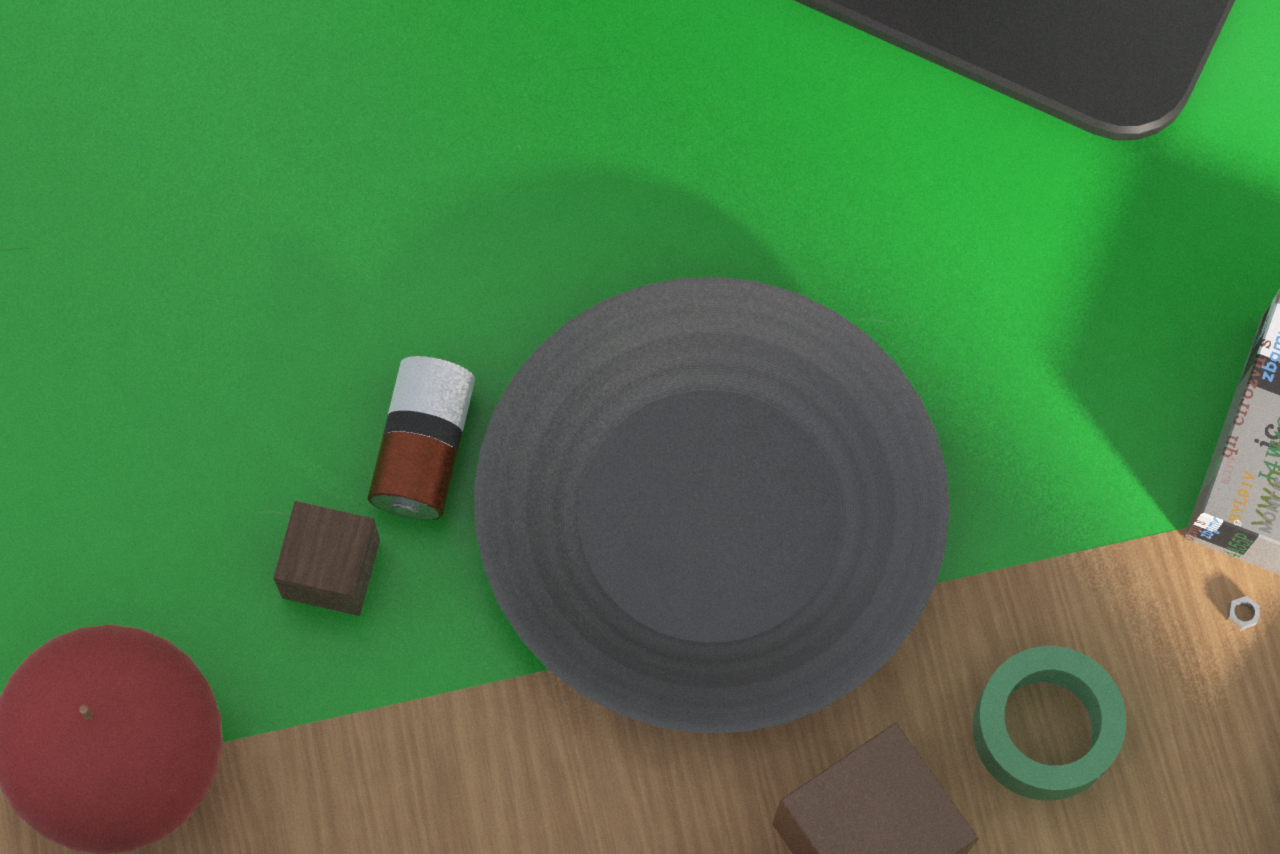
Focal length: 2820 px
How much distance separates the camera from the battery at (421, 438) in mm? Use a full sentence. From the viewpoint of this photo, the battery at (421, 438) is 941 mm away.
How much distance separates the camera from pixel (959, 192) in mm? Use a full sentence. From the viewpoint of this photo, pixel (959, 192) is 999 mm away.
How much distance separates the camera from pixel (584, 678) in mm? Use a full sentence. From the viewpoint of this photo, pixel (584, 678) is 921 mm away.
